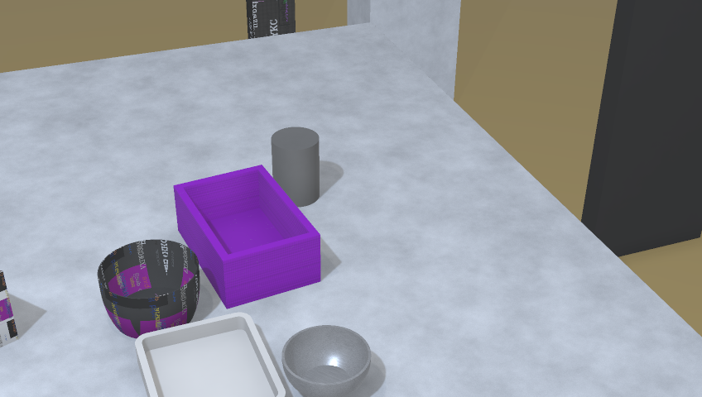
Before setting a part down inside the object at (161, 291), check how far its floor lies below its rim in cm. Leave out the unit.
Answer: 5.8
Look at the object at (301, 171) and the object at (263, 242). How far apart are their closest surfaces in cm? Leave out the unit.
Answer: 2.2
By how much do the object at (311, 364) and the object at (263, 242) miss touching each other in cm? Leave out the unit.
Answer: 11.0
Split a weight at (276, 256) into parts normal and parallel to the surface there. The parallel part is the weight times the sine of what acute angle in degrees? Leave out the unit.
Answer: 90
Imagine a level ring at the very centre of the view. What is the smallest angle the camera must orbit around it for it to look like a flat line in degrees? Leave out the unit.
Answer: 32
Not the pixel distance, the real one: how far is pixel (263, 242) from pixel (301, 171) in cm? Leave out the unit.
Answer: 10.9
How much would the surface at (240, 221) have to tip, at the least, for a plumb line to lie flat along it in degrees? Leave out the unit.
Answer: 90
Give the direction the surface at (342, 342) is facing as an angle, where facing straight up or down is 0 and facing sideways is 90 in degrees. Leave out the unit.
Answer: 71
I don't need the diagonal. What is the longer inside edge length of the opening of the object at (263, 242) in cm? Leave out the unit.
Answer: 14.9
